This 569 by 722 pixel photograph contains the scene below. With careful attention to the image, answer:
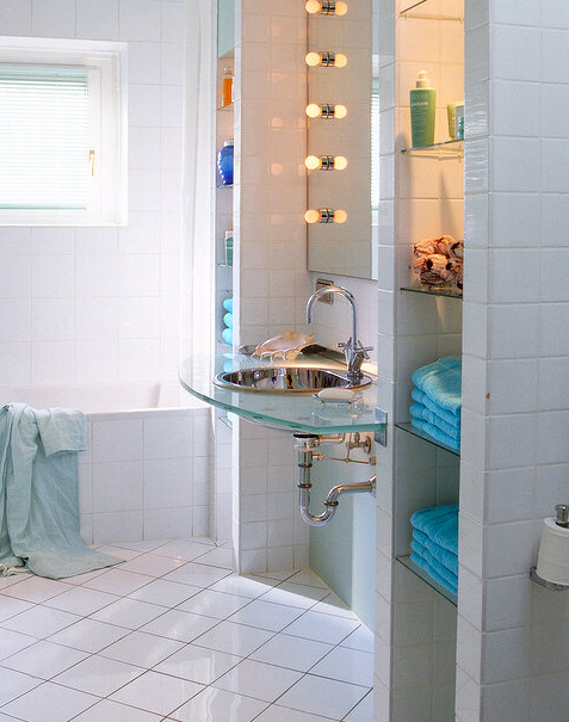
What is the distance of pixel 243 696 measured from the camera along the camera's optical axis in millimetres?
2589

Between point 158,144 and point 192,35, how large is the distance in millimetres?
694

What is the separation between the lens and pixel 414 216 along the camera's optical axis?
2.07 m

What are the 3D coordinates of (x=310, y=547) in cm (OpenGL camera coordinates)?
(10, -68, -350)

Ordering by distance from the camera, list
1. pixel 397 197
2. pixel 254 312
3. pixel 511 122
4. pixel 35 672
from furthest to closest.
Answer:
pixel 254 312, pixel 35 672, pixel 397 197, pixel 511 122

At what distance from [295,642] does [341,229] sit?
1.29 metres

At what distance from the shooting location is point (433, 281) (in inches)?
79.6

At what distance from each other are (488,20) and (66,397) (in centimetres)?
314

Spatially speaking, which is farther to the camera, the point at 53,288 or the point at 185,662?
the point at 53,288

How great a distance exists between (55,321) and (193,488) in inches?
42.2

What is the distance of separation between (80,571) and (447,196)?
6.88 ft

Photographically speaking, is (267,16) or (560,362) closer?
(560,362)

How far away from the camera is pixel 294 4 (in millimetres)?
3135

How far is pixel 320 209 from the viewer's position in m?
3.11

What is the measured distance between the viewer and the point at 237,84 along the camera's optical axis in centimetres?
315

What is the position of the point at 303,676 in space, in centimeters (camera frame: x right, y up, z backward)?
(5, -88, -271)

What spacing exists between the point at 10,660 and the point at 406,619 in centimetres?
126

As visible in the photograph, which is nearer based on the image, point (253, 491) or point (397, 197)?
point (397, 197)

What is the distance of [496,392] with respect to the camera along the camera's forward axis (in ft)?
5.46

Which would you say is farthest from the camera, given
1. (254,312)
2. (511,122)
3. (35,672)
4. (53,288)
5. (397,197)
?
(53,288)

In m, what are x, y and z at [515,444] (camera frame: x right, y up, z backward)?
(0.42, -0.15, -1.69)

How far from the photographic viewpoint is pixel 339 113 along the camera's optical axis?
2.91 meters

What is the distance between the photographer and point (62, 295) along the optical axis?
4261 millimetres
